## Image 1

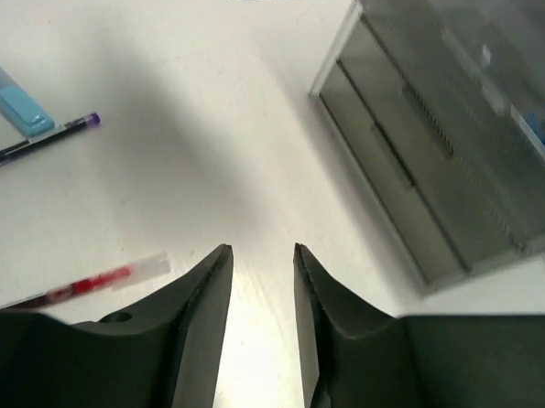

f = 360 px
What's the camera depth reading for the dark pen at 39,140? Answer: 29.3 cm
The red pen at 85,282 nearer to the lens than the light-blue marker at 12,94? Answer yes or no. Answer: yes
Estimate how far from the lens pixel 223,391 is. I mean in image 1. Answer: 25.2 cm
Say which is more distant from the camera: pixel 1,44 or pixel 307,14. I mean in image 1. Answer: pixel 307,14
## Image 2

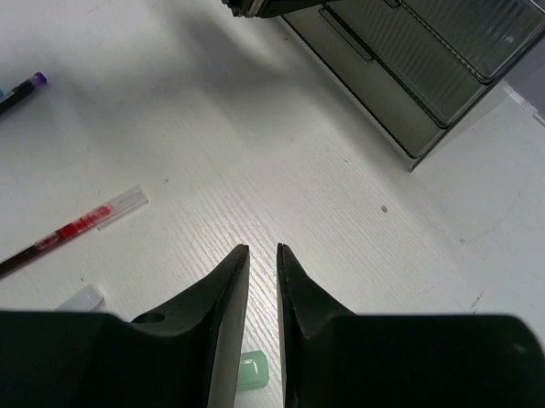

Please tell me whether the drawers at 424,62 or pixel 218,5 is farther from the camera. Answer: pixel 218,5
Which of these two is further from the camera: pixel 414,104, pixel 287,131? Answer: pixel 287,131
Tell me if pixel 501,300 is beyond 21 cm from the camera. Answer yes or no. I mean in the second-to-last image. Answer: yes
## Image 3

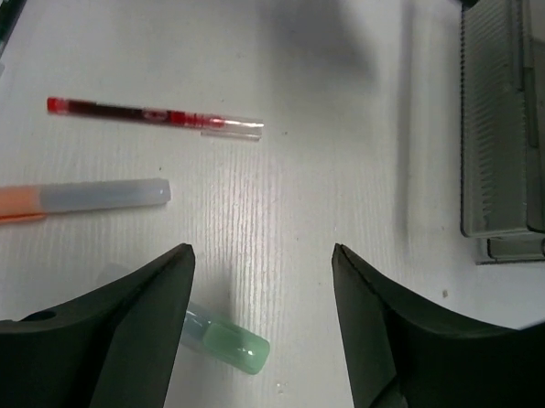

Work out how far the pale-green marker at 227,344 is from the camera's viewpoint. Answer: 23.1 cm
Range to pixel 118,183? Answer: 23.4 cm
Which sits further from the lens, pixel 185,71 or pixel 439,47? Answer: pixel 439,47
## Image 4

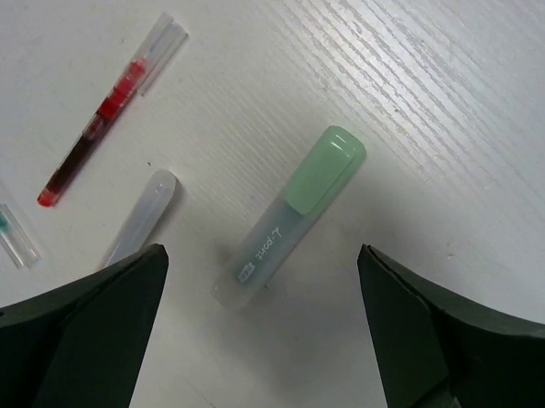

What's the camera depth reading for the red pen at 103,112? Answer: 20.6 cm
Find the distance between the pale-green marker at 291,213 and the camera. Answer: 18.5 cm
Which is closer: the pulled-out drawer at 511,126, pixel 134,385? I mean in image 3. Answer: pixel 134,385
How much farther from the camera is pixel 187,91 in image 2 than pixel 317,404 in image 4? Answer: 12.0 cm
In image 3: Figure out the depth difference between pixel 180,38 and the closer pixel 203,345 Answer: 3.9 cm
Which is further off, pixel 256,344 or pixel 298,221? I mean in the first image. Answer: pixel 298,221
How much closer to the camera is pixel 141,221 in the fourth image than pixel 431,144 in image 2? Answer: 8.7 cm
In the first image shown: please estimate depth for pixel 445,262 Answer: 30.2 cm
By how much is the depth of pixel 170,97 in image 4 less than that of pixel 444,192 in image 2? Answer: 12.5 cm
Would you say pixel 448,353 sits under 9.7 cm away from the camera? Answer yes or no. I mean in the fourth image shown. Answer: yes
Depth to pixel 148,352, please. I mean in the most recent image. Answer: 24.0 cm
